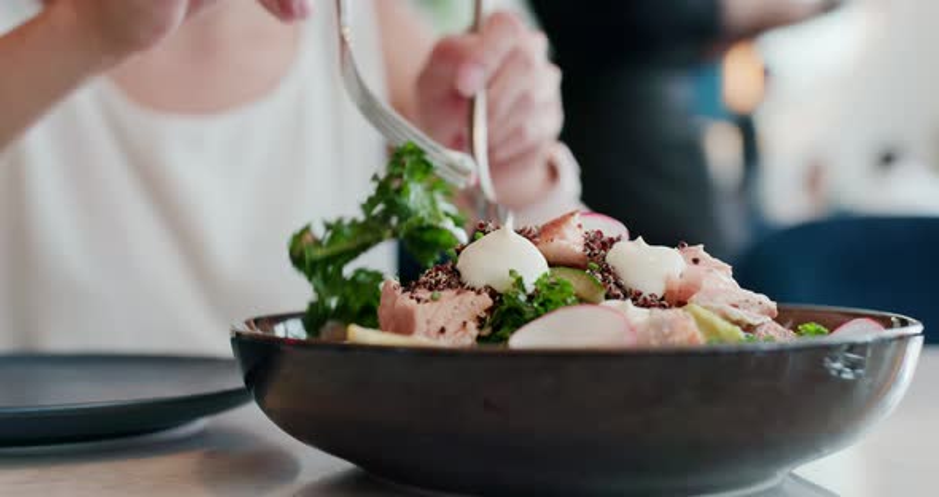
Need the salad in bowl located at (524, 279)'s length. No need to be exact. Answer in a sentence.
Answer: Measured end to end, the salad in bowl located at (524, 279) is approximately 197mm.
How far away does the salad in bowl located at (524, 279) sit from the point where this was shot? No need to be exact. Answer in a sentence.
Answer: The distance between the lens and the salad in bowl located at (524, 279) is 502mm.
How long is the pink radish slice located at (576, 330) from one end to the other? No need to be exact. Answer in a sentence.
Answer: Measured along its longest side, the pink radish slice located at (576, 330) is about 36mm.
